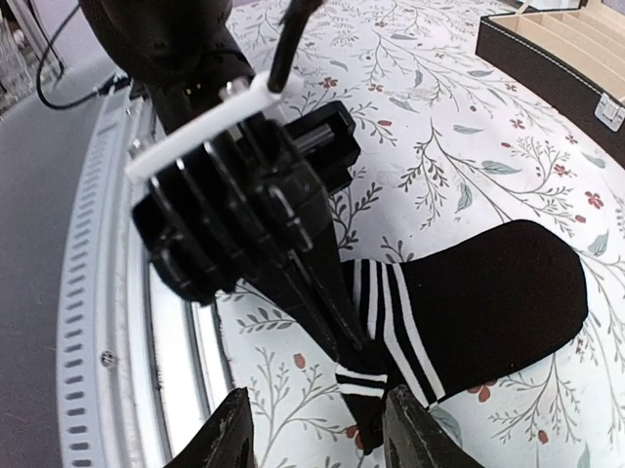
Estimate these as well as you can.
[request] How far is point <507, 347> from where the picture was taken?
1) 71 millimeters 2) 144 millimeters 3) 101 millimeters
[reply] 2
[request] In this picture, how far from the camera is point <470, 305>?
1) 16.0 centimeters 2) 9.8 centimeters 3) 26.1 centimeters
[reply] 1
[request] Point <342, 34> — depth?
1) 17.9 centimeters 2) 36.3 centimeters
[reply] 2
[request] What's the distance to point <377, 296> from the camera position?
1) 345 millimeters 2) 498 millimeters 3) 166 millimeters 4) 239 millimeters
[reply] 3
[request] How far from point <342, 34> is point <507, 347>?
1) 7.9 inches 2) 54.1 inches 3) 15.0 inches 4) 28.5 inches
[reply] 3
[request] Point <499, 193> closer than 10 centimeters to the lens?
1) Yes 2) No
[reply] 2
